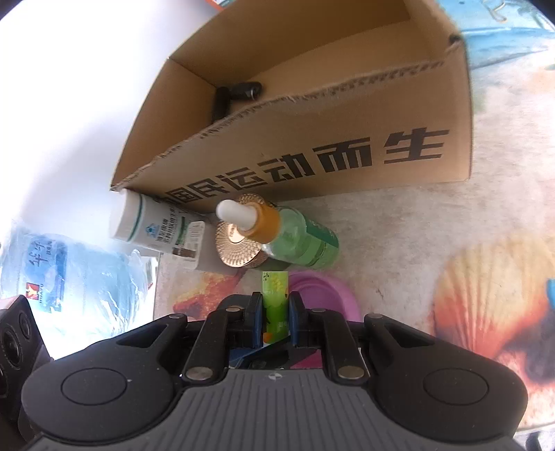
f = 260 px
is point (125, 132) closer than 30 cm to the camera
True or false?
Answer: False
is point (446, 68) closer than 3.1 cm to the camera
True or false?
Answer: False
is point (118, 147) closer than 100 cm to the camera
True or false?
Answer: True
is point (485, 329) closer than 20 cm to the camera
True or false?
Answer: True
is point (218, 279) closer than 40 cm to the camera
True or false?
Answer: True
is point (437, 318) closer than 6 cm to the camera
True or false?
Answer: False
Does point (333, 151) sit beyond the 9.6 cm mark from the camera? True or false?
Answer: True
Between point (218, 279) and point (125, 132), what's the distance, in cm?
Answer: 77.5
